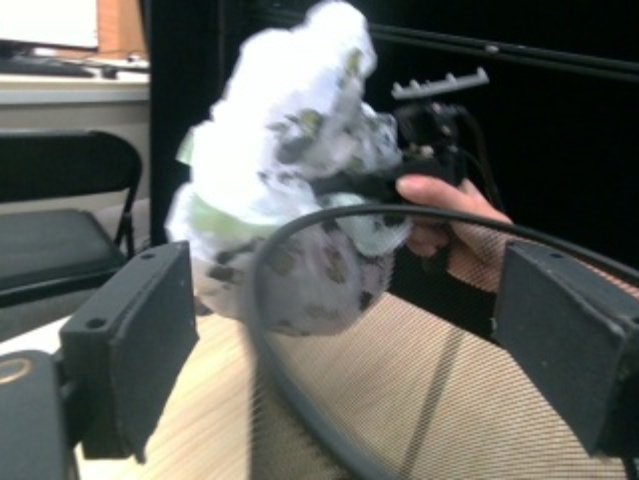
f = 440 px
### Give me the range from the camera to the bag at x=288, y=181. Reply in plain English.
The distance between the camera and the bag at x=288, y=181 comes out to 29.8cm.

### Locate a chair and estimate the distance from the camera (centimeters).
x=8, y=223, 112.4cm

